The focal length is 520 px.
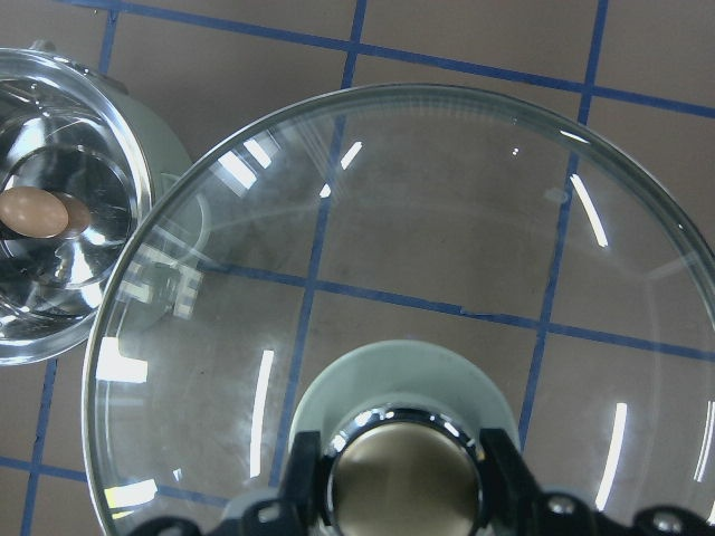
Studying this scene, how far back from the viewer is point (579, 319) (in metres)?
0.51

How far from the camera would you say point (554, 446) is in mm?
504

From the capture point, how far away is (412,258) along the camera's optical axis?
504mm

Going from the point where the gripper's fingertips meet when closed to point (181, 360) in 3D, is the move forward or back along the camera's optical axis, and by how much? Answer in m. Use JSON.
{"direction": "forward", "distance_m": 0.069}

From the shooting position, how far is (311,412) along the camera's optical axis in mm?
162

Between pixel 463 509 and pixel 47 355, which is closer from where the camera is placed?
pixel 463 509

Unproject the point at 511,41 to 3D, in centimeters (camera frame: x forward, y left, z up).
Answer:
(50.6, -14.4, 21.9)

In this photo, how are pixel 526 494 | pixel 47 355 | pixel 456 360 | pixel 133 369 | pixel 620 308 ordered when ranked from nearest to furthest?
1. pixel 526 494
2. pixel 456 360
3. pixel 133 369
4. pixel 47 355
5. pixel 620 308

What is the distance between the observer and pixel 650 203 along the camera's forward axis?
0.635 feet

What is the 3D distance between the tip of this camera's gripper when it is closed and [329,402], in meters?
0.03

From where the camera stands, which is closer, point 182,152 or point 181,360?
point 181,360

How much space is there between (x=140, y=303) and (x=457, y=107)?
0.15m

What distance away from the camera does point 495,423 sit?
15.8cm

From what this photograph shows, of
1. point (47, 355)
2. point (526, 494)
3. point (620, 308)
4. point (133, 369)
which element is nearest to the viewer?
point (526, 494)

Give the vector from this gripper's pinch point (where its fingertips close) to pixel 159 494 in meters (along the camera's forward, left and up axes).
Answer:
(0.053, 0.096, -0.035)

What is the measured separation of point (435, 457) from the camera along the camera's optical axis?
5.28 inches

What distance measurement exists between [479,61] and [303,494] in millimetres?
480

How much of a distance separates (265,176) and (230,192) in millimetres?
16

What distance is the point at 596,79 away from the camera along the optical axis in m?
0.51

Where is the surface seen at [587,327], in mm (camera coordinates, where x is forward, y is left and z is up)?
(511, -221, -63)

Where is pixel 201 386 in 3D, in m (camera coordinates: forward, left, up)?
(0.237, 0.075, -0.056)

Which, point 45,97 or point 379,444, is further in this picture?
point 45,97

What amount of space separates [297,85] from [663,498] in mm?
451

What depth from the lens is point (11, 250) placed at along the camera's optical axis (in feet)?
1.55

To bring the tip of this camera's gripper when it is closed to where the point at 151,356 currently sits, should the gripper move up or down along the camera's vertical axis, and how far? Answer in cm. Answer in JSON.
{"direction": "up", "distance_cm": 2.1}

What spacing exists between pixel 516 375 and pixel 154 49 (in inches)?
19.08

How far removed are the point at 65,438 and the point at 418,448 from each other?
1.704 ft
